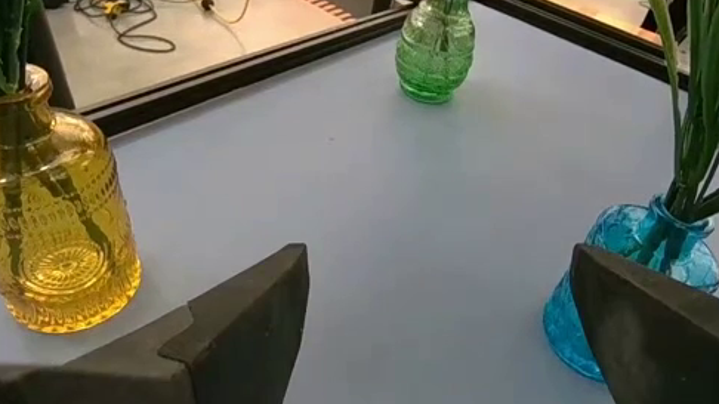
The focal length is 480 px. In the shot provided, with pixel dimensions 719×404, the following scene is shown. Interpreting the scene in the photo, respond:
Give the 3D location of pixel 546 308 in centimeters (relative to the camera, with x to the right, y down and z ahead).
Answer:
(11.7, 6.7, 29.4)

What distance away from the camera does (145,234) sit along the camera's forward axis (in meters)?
0.315

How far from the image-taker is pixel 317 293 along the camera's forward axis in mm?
294

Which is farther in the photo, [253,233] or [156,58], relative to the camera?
[156,58]

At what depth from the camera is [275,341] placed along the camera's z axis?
0.089 m

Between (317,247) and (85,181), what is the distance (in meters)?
0.142

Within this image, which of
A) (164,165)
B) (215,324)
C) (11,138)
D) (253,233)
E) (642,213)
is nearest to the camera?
(215,324)

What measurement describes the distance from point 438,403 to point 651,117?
419 mm

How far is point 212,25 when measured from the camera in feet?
7.762

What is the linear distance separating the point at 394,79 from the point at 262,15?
88.74 inches

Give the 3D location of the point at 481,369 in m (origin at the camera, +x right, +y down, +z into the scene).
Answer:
(0.069, 0.093, 0.267)

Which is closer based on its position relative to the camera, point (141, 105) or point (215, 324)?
point (215, 324)

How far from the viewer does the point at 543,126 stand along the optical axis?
45.8cm

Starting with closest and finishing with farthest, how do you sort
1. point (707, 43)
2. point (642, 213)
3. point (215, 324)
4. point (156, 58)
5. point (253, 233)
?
point (215, 324), point (707, 43), point (642, 213), point (253, 233), point (156, 58)

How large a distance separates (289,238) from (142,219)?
0.312 feet

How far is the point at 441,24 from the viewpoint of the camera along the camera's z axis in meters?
0.420

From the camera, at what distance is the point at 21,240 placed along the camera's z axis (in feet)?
0.726

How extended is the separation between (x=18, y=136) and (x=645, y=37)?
72.8 cm

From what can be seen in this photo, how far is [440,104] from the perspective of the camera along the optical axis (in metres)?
0.468

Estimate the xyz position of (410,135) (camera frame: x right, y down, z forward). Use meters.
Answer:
(0.046, -0.060, 0.424)

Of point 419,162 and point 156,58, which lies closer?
point 419,162

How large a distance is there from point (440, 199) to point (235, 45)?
2.123 meters

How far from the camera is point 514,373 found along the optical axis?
0.266 m
